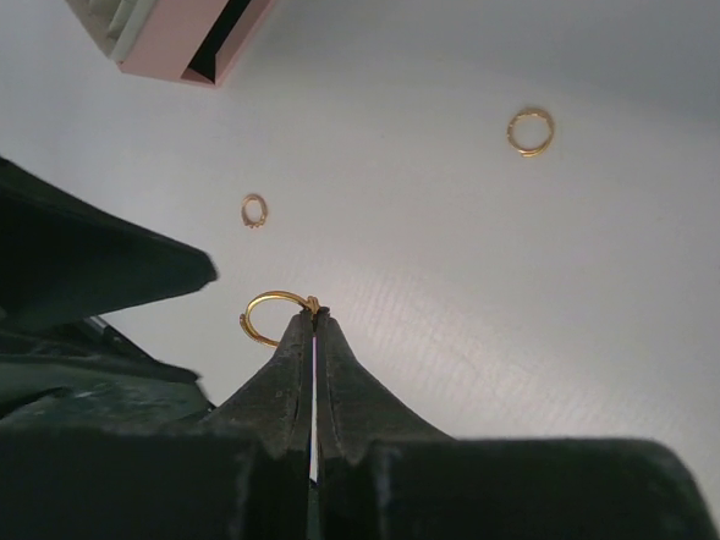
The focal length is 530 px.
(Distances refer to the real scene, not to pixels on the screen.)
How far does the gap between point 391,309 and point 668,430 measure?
0.146 meters

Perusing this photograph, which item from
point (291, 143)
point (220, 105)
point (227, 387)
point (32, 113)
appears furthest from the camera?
point (32, 113)

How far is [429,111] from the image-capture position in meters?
0.283

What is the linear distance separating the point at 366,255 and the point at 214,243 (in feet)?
0.397

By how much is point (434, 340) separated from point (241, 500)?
27.6 centimetres

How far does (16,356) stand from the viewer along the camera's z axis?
0.389ft

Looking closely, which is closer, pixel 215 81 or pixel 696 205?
pixel 696 205

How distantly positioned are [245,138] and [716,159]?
0.837 ft

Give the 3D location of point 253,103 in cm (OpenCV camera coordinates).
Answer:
(-6.9, -10.8, 33.5)

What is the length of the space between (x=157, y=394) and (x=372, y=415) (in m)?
0.081

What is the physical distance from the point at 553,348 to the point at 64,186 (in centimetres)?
41.3

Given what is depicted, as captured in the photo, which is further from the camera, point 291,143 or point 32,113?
point 32,113

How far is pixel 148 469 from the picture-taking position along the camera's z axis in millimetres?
31

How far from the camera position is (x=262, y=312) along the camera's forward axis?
35.9 centimetres

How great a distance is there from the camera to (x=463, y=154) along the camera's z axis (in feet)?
0.913

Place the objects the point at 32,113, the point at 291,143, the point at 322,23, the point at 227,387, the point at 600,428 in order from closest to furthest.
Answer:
the point at 600,428 → the point at 322,23 → the point at 291,143 → the point at 227,387 → the point at 32,113

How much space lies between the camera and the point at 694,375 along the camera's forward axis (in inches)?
9.69

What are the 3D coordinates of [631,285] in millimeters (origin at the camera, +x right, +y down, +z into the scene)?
(125, 7, 252)

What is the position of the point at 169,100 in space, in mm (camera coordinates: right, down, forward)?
(-138, -122, 369)

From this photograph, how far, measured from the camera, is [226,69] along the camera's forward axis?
1.101ft

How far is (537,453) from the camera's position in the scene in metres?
0.033

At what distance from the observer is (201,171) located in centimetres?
36.5

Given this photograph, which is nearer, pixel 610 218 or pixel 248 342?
pixel 610 218
